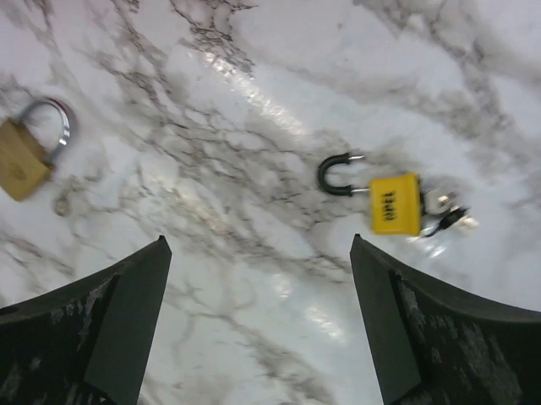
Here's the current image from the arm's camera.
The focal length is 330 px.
Relative to the TCP, is the brass padlock located at column 27, row 164 off to the right? Answer yes or no.
No
am i left of the yellow padlock located at column 395, row 196
Answer yes or no.
Yes
gripper pushed 190 millimetres where it points... still short of the yellow padlock located at column 395, row 196? Answer yes or no.
No
After a 300 millimetres push forward along its pointing axis, is the end effector still shy of the brass padlock located at column 27, row 164? Answer yes or no.
No
